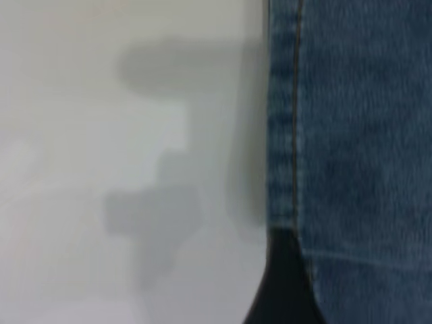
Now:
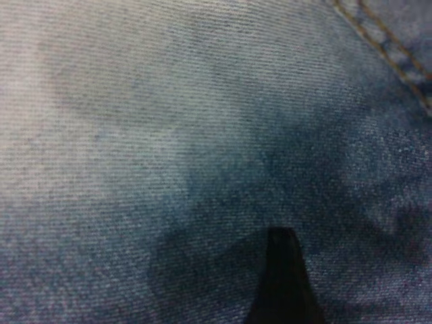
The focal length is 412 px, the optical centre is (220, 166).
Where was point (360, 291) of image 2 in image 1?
out of view
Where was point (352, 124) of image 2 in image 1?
out of view
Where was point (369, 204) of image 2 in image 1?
out of view
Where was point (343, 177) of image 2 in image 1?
out of view
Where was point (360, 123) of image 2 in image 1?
out of view
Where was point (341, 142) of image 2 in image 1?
out of view
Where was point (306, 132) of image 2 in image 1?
out of view
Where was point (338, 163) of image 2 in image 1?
out of view
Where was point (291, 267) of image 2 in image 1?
on the gripper
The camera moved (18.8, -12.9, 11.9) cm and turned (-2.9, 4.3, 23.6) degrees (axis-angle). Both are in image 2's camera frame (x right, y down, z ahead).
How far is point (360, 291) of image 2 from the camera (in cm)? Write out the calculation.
In image 1: out of view, so can't triangulate
Depth: about 12.2 cm
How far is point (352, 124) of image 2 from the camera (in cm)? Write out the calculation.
In image 1: out of view, so can't triangulate
Depth: about 13.1 cm
